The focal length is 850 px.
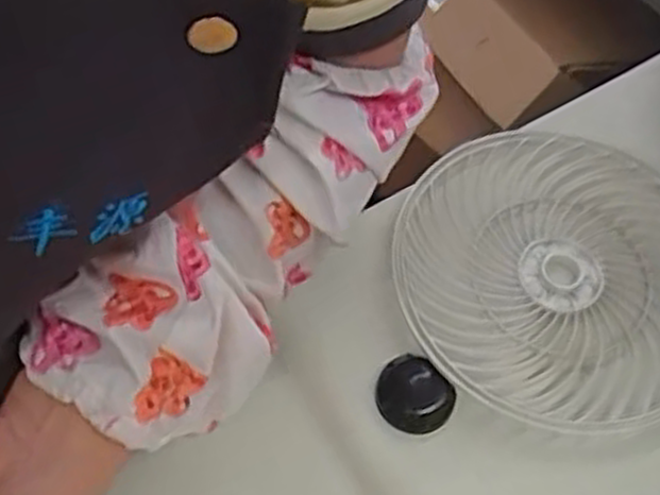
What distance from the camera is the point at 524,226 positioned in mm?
475

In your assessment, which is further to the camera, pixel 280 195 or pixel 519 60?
pixel 519 60

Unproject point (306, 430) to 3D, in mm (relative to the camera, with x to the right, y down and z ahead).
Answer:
(-12, 92, 424)

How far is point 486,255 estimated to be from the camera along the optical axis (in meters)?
0.465

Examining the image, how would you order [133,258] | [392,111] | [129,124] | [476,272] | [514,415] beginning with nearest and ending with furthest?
[129,124], [133,258], [392,111], [514,415], [476,272]

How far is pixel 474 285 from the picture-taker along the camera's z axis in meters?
0.454

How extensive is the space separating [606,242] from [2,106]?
35.7cm

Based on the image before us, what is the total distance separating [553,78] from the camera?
77.2cm

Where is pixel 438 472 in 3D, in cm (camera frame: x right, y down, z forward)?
(5.4, 11.2, 41.9)

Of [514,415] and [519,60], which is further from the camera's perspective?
[519,60]

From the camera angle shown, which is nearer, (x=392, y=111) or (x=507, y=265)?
(x=392, y=111)

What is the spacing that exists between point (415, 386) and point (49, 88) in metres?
0.267

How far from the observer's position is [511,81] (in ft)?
2.588

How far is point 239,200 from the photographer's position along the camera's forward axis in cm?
30.9

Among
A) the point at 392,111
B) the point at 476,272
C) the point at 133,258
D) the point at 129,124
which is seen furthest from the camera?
the point at 476,272

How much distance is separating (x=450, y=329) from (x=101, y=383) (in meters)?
0.191

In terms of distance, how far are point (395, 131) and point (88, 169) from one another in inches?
5.58

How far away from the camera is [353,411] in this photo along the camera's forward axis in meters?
0.426

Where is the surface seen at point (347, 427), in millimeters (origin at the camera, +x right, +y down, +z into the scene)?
(9, 90, 422)

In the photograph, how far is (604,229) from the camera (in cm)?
47.7

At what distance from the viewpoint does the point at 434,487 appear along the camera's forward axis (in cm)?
41.5

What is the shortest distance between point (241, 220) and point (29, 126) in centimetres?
11.4

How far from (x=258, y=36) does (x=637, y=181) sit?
34.7 cm
